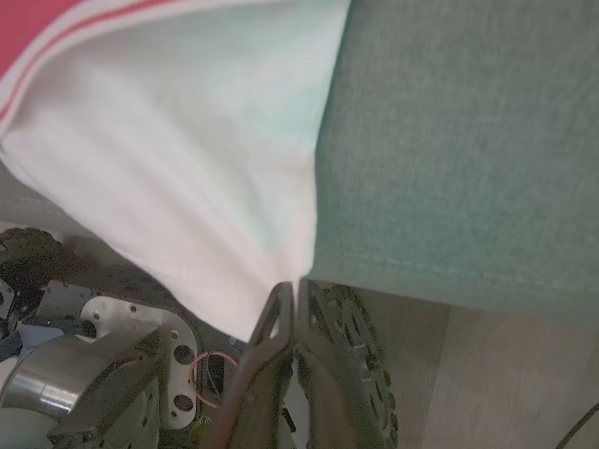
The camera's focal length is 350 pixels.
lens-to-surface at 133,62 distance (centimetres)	12.2
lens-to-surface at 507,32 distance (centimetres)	10.8
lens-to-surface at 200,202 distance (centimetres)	11.9
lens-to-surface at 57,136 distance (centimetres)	12.8
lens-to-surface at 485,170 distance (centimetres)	12.1
